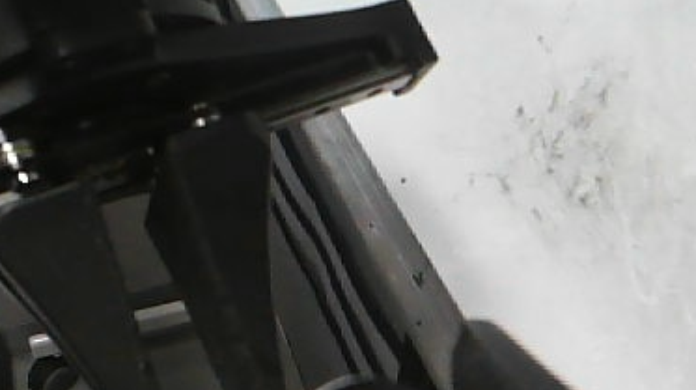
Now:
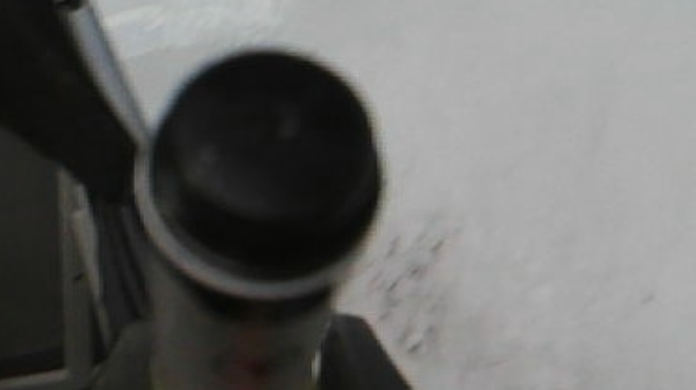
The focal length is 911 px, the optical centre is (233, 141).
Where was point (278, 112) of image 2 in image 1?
moved
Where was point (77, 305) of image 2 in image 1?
hidden
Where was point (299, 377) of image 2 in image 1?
on the gripper
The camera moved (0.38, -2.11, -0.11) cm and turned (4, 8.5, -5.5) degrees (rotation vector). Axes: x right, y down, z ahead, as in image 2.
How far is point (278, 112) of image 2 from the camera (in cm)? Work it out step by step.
Match in image 1: it moved, so can't triangulate
Estimated depth ~ 6.6 cm
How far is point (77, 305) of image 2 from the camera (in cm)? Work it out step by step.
Match in image 1: hidden, so can't triangulate
Estimated depth ~ 116.9 cm
